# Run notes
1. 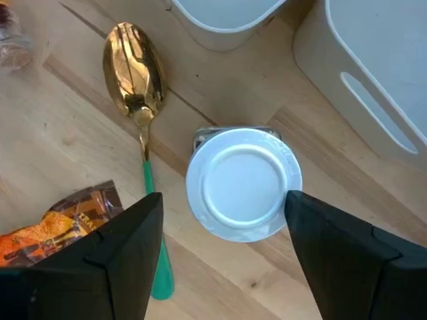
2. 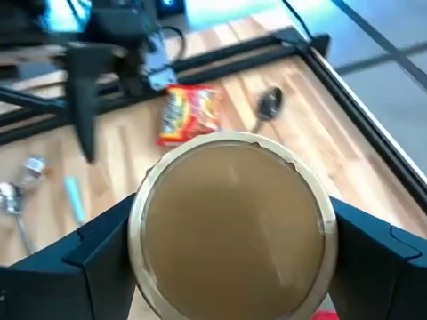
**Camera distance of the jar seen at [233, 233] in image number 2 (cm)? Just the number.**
8.1

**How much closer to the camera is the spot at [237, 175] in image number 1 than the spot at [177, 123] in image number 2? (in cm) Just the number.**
42.4

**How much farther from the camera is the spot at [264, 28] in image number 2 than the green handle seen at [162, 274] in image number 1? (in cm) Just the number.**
48.0

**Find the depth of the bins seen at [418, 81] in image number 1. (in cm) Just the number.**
20.9

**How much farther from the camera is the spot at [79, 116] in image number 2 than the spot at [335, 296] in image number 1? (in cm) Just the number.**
11.2

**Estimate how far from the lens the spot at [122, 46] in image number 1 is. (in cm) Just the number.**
17.2

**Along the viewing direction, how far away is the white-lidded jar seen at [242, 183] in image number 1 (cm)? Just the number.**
11.0

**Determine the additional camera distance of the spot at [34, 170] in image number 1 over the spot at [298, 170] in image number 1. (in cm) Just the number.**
10.4

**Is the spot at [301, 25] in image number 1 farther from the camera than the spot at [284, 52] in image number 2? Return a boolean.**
False

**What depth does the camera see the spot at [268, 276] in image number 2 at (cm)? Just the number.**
7.8

